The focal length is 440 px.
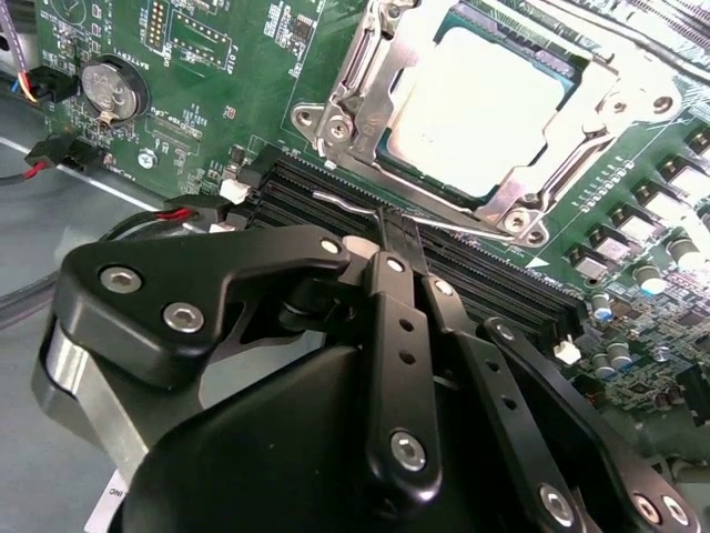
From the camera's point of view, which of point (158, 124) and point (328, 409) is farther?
point (158, 124)

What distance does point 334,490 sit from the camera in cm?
6.2

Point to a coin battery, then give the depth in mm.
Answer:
(112, 90), 152 mm

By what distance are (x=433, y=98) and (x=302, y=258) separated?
0.216 ft

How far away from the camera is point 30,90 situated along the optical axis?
0.145 meters

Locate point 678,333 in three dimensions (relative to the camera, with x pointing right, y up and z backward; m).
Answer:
(0.134, -0.029, -0.179)

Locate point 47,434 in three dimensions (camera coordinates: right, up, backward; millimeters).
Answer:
(-83, -46, -117)

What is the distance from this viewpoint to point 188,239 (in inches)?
3.57

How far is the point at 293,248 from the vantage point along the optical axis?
105mm

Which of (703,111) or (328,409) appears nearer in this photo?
(328,409)

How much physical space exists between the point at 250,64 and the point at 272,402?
116 mm

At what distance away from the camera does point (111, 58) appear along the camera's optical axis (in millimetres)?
150

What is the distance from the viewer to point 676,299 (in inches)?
6.64

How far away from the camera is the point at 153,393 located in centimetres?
7.0

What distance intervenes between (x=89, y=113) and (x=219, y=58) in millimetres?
62

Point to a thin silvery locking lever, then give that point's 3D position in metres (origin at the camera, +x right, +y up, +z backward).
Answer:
(334,200), at (-0.007, 0.024, -0.164)

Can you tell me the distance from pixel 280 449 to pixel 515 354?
70mm

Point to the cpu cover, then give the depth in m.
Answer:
[361,78], 0.133 m

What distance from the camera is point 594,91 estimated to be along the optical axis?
12.2 cm

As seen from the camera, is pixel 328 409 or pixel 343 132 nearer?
pixel 328 409
